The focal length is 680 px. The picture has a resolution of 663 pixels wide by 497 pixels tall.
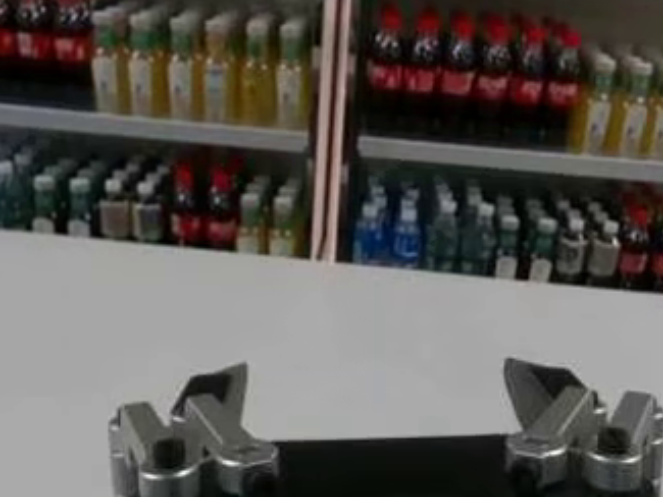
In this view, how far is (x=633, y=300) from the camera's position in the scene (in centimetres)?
56.0

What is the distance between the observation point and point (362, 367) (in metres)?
0.438

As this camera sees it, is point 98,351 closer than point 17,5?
Yes

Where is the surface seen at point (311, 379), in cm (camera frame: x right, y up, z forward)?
(-1.2, -8.2, 42.2)

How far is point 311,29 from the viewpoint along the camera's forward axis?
1398mm

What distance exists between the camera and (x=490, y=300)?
54.3 centimetres

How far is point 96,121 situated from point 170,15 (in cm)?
26.7

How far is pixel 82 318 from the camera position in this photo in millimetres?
479

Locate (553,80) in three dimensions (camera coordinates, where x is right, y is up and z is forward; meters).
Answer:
(0.442, 0.333, 1.319)

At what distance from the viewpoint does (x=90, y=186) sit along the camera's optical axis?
4.862ft

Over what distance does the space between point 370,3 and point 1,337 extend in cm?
101.1

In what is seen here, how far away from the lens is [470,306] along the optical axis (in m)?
0.529

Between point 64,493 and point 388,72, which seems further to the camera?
point 388,72

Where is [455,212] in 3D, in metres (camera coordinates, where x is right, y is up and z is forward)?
(0.277, 0.078, 1.483)

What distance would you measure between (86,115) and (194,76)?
222mm

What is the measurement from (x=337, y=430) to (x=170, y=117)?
114.3cm

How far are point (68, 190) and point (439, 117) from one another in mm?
803

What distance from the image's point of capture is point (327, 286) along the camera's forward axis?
0.549 m

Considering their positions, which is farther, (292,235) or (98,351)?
(292,235)

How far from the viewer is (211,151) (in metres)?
1.607

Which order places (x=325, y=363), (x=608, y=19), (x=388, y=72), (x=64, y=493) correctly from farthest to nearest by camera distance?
1. (x=608, y=19)
2. (x=388, y=72)
3. (x=325, y=363)
4. (x=64, y=493)

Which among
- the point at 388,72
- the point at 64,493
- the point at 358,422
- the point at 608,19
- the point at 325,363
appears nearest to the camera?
the point at 64,493

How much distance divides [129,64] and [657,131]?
105.8 centimetres
